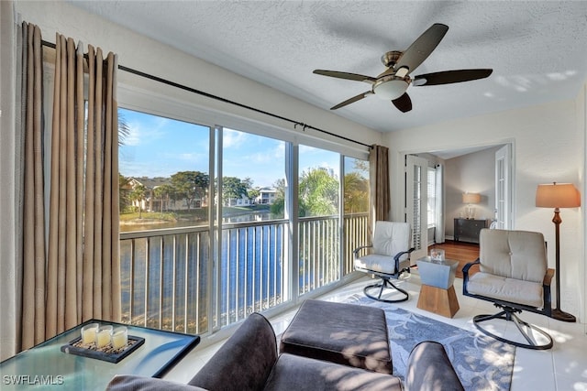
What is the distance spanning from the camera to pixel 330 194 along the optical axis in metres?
3.73

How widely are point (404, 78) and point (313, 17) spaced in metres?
0.78

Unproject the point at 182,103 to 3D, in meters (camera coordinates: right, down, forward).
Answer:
(-0.90, -0.75, 2.07)

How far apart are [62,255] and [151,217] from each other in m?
0.61

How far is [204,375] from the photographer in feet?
3.31

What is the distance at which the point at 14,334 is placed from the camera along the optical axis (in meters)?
1.23

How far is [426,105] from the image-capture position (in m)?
3.28

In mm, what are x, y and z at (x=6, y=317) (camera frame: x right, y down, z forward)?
(-1365, 581, 1208)

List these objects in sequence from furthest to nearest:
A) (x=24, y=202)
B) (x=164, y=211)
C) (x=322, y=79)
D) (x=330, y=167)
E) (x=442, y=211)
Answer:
(x=442, y=211), (x=330, y=167), (x=322, y=79), (x=164, y=211), (x=24, y=202)

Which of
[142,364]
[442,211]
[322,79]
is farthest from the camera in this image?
[442,211]

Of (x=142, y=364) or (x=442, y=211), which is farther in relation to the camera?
(x=442, y=211)

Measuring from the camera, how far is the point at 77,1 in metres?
1.56

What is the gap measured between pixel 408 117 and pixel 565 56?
1.76 m

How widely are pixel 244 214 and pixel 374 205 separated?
95.4 inches

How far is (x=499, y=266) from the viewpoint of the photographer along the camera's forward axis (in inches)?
111

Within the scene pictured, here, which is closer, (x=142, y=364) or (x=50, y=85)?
(x=142, y=364)

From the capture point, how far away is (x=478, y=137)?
3.65m

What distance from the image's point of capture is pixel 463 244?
6.66 metres

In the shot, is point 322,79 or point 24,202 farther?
point 322,79

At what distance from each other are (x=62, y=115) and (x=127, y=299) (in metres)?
1.31

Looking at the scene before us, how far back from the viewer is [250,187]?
2666 mm

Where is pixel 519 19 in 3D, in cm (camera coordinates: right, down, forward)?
(149, -116, 167)

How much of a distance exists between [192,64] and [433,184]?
6465mm
